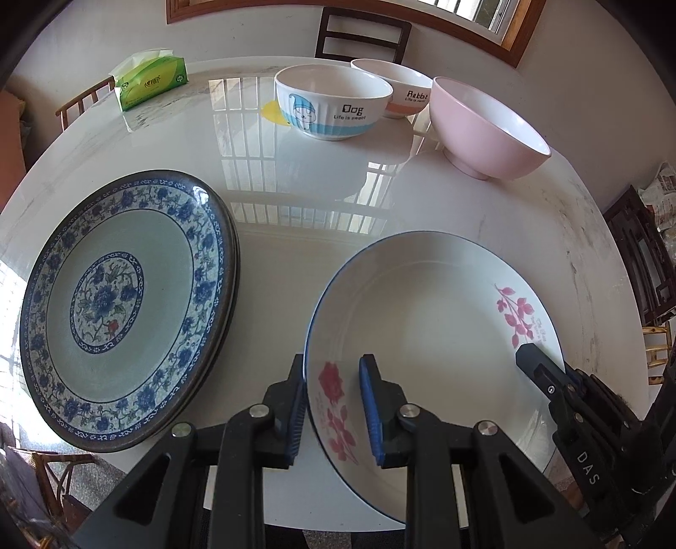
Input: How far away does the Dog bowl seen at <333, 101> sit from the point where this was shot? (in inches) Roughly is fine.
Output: 7in
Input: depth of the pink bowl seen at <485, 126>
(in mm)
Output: 159mm
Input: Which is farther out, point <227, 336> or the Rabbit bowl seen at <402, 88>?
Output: The Rabbit bowl seen at <402, 88>
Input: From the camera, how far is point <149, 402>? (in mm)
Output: 96mm
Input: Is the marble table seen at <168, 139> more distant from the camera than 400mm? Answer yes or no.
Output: No
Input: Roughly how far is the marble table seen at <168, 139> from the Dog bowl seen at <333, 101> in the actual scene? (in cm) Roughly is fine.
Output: 19cm
